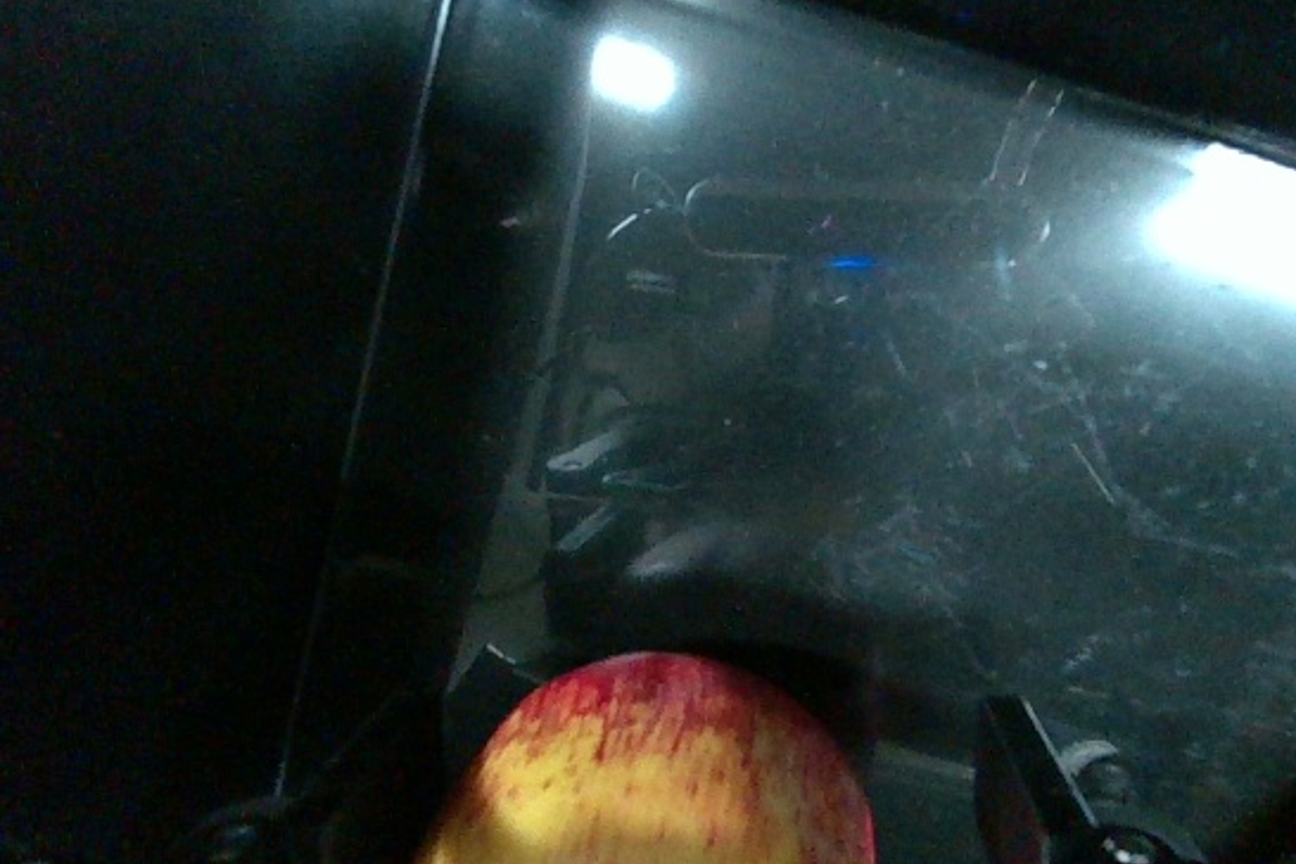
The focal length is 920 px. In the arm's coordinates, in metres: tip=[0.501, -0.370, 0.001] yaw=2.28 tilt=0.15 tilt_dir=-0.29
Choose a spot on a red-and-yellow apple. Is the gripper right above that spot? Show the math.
Red-and-yellow apple: pixel (637, 831)
Going straight down, the gripper lands at: (714, 732)
Error right in the picture: about 0.001 m
Error up in the picture: about 0.019 m (as if seen from straight overhead; perspective puts the point's pixel below the landing spot)
Picture right, in the arm's axes = (cos(yaw), sin(yaw)) = (cos(2.28), sin(2.28)) = (-0.651, 0.759)
Picture up, in the arm's axes = (-sin(yaw), cos(yaw)) = (-0.759, -0.651)
Move = error right * picture right + error up * picture up = 0.001 * (-0.651, 0.759) + 0.019 * (-0.759, -0.651) = (-0.015, -0.012) m
New position = tip + move = (0.501, -0.370) + (-0.015, -0.012) = (0.486, -0.382) m
Distance to move = sqrt((-0.015)^2 + (-0.012)^2) = 0.019 m
Lined up (within 0.02 m)? 0.019 < 0.02, so yes
